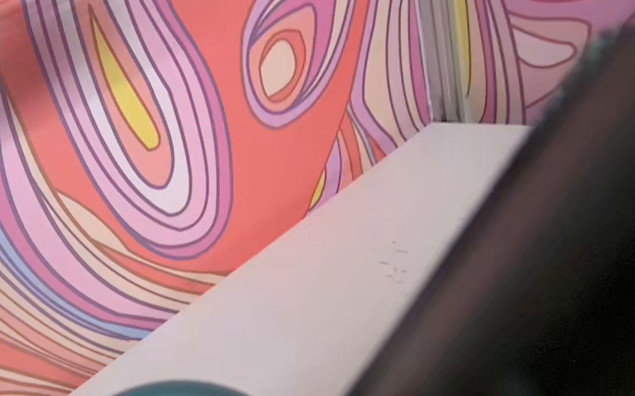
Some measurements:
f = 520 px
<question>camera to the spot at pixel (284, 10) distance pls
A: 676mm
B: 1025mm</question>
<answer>A</answer>
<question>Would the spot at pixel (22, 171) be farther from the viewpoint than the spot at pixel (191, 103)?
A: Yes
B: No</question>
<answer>B</answer>
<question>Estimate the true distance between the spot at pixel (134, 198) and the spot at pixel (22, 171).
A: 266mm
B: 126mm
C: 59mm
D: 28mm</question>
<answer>B</answer>
